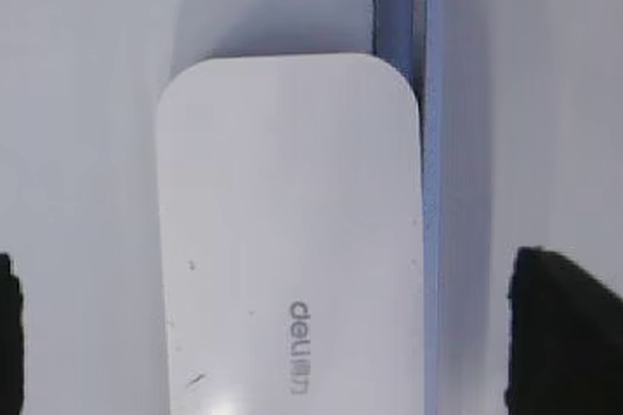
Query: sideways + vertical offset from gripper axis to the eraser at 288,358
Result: right 0.006 metres; down 0.057 metres
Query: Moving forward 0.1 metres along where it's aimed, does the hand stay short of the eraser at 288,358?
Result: no
